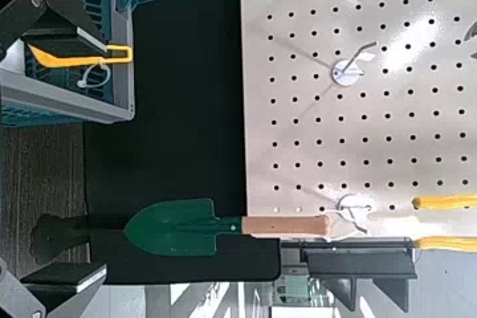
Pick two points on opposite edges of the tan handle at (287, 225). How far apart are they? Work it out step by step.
Actual size: about 8.7 cm
Edges: (243, 225), (329, 225)
Size in pixels = 329 - 243 = 86 px
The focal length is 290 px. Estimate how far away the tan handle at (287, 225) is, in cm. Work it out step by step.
Distance = focal length * actual size / size in pixels = 290 * 8.7 / 86 = 29.3 cm
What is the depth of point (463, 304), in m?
1.767
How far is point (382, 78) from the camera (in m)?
0.365
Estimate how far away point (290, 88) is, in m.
0.382
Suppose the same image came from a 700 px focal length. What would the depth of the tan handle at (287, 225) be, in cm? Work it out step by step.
Distance = focal length * actual size / size in pixels = 700 * 8.7 / 86 = 70.8 cm
